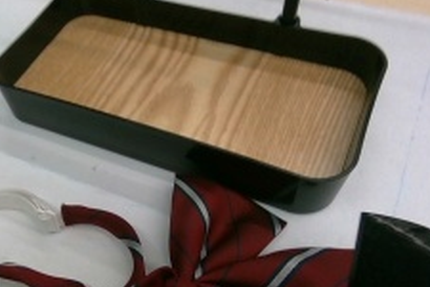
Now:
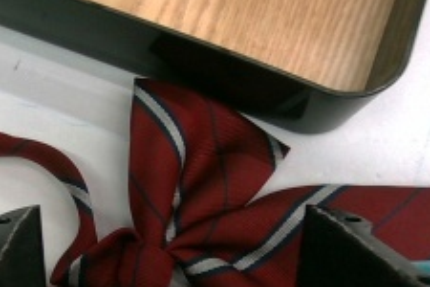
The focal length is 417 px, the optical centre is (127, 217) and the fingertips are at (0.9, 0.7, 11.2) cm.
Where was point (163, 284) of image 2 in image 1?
out of view
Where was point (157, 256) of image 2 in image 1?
out of view
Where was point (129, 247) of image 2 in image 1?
[168, 281]
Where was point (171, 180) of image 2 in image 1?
[199, 239]
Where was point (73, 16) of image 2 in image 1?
[135, 136]
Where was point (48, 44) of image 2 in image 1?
[117, 155]
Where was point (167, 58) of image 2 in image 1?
[198, 163]
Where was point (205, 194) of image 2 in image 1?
[224, 249]
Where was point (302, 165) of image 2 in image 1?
[297, 234]
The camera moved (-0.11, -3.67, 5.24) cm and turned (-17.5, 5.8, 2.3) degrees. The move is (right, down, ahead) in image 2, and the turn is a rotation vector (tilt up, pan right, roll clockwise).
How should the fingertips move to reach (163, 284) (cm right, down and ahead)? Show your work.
Match in image 1: out of view, so can't triangulate
Depth by eye ≈ 12.2 cm
Right of the camera = (x − centre x) × depth / focal length = (163 − 127) × 12.2 / 417 = 1.1 cm
Down from the camera = (y − centre y) × depth / focal length = (284 − 217) × 12.2 / 417 = 2.0 cm
Offset = (right, down, depth) − fingertips = (1.1, 2.0, 12.2) − (0.9, 0.7, 11.2) = (0.2, 1.3, 1.0) cm
If I closed now, would that point be between the fingertips? maybe
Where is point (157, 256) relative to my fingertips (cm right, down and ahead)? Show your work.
Match in image 1: out of view, so can't triangulate
Depth by eye ≈ 12.2 cm
Right of the camera = (x − centre x) × depth / focal length = (157 − 127) × 12.2 / 417 = 0.9 cm
Down from the camera = (y − centre y) × depth / focal length = (256 − 217) × 12.2 / 417 = 1.1 cm
Offset = (right, down, depth) − fingertips = (0.9, 1.1, 12.2) − (0.9, 0.7, 11.2) = (0.0, 0.4, 1.0) cm
If I closed now, would that point be between the fingertips? maybe
